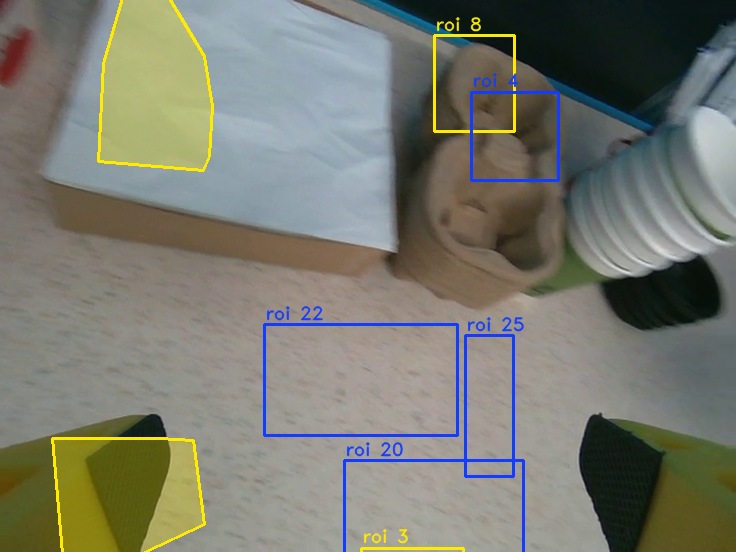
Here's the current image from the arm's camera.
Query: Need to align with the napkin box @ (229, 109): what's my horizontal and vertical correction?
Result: 3.7 inches to the left, 1.5 inches up
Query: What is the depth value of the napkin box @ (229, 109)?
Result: 11.3 inches
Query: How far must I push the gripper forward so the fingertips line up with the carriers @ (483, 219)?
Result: 10.6 inches
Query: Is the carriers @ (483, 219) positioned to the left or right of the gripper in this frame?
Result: right
